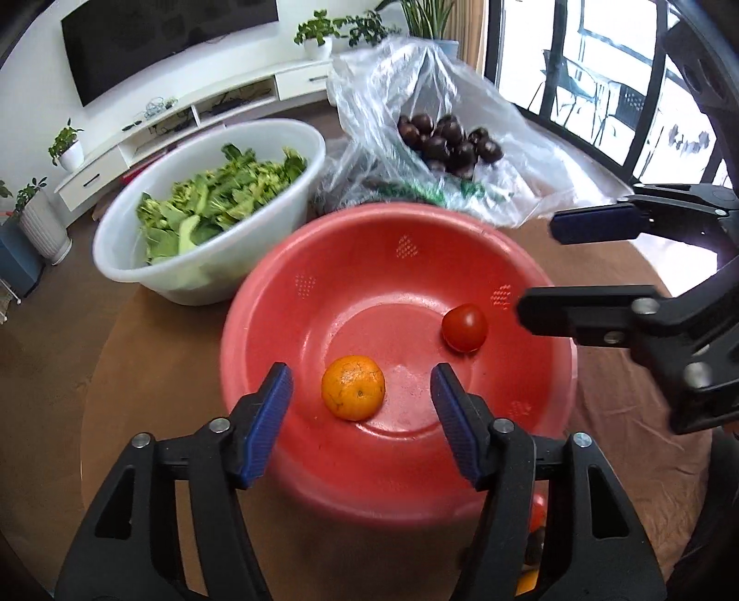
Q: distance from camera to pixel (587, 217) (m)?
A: ~0.107 meters
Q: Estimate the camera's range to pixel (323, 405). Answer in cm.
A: ~16.9 centimeters
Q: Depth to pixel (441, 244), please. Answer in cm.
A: ~19.6 centimeters
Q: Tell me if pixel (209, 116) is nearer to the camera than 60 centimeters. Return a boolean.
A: false
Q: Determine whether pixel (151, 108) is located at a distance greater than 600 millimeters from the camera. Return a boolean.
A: true
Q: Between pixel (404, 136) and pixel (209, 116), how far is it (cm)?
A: ~167.1 centimeters
